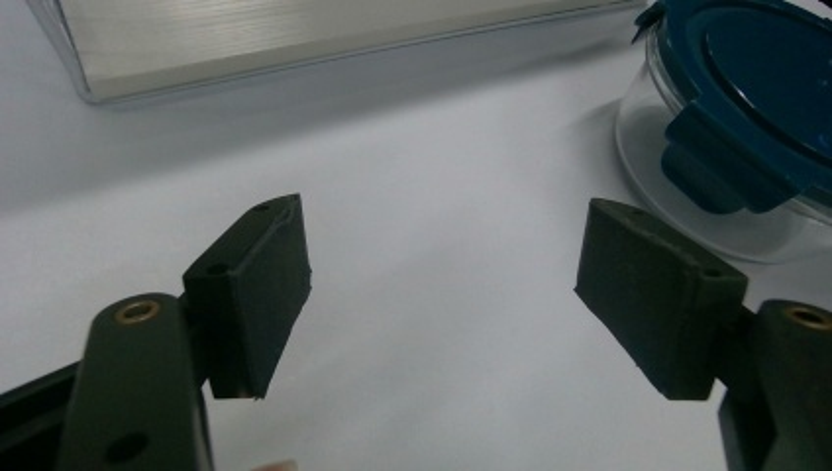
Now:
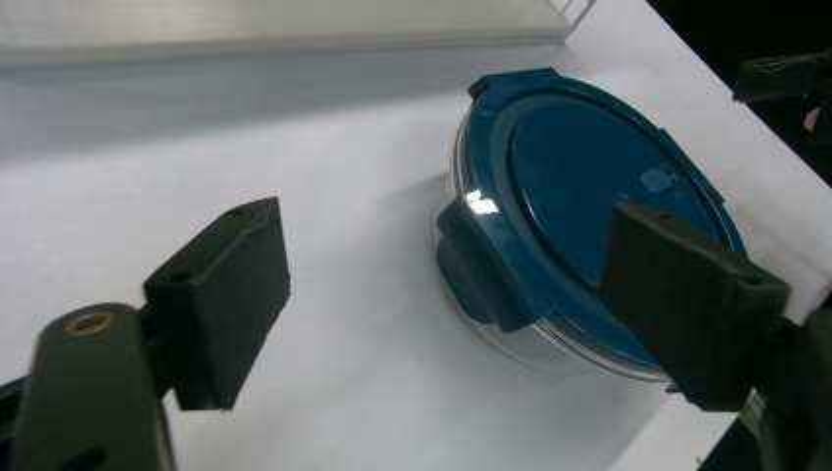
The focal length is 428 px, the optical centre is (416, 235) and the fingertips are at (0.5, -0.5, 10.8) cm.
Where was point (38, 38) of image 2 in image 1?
[127, 67]
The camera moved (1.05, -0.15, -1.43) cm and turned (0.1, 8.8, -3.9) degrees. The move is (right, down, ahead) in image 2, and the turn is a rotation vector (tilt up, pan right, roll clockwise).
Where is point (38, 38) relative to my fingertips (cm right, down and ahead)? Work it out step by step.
Same point in image 1: (127, 67)
Lens distortion: small, but the parallax is too slight for a reliable depth
Depth by eye ≈ 18.0 cm
Right of the camera ≈ -16.1 cm
Down from the camera ≈ -8.4 cm
From the fingertips = (right, down, depth) - fingertips = (-16.1, -8.4, 18.0) - (0.5, -0.5, 10.8) = (-16.6, -7.9, 7.2) cm
Would closing now pinch that exact spot? no
